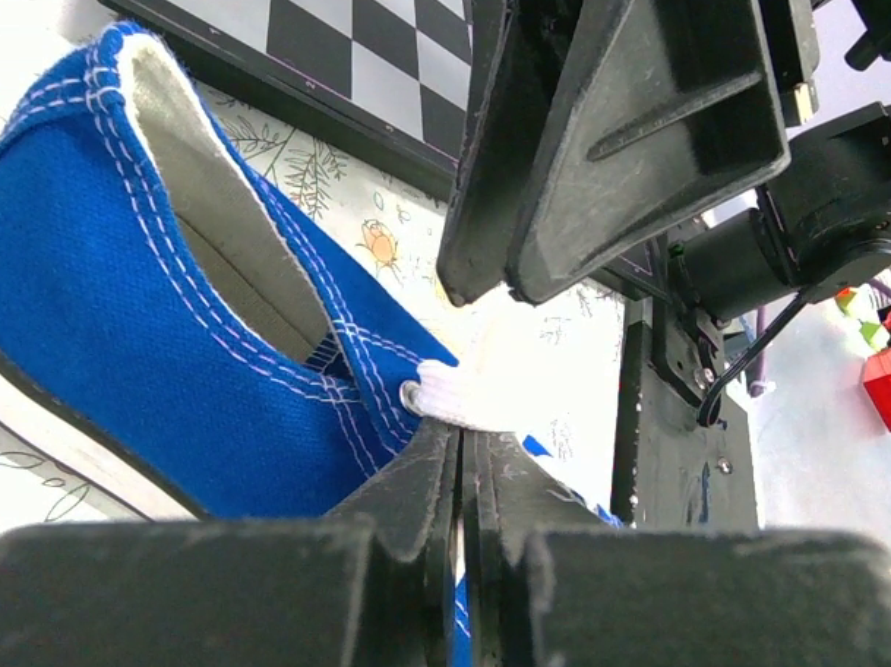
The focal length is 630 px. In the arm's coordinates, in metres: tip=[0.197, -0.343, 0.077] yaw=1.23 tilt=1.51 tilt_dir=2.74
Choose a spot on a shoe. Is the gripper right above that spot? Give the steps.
Shoe: pixel (158, 325)
Spot straight below the gripper: (322, 491)
Error right in the image ≈ -0.068 m
Error up in the image ≈ 0.000 m
Image right, in the arm's axes = (cos(yaw), sin(yaw)) = (cos(1.23), sin(1.23)) = (0.334, 0.942)
Image up, in the arm's axes = (-sin(yaw), cos(yaw)) = (-0.942, 0.334)
Move = error right · image right + error up · image up = -0.068 · (0.334, 0.942) + 0.000 · (-0.942, 0.334) = (-0.023, -0.064) m
Target = tip + move = (0.197, -0.343) + (-0.023, -0.064) = (0.174, -0.407) m
Length of the move = √((-0.023)² + (-0.064)²) = 0.068 m
Lined up (within 0.02 m)? 0.068 ≥ 0.02, so no
